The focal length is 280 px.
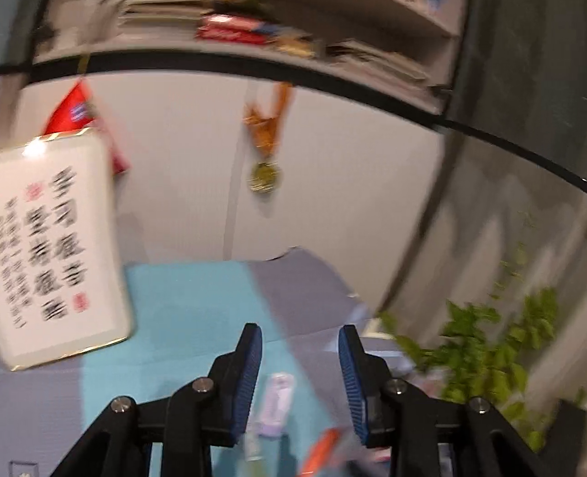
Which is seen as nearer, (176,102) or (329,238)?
(176,102)

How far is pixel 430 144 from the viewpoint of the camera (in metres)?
0.668

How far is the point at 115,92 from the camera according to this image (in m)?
0.396

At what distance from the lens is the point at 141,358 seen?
25.9cm

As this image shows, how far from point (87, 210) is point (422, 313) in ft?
3.159

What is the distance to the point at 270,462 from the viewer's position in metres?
0.193

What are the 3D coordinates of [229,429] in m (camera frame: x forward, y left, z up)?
(0.060, 0.018, -0.050)

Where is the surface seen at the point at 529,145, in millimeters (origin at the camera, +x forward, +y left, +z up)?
(452, -540, 233)

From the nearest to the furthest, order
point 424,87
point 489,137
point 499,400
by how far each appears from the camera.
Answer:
1. point 499,400
2. point 489,137
3. point 424,87

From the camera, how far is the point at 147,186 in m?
0.510

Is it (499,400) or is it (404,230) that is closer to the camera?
(499,400)

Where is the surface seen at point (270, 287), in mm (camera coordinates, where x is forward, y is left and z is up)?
(432, 36, -75)

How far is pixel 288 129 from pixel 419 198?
433 millimetres

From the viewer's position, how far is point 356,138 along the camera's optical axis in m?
0.604

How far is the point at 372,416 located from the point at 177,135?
21.61 inches

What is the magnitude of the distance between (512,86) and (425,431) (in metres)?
0.830

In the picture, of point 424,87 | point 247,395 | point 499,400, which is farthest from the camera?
point 424,87

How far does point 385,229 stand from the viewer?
0.762 meters

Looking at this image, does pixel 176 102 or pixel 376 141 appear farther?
pixel 376 141

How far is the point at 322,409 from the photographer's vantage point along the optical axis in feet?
0.842

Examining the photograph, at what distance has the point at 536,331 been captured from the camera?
0.425 metres

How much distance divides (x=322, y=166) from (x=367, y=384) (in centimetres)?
57.8

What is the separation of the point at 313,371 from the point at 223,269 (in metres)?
0.225
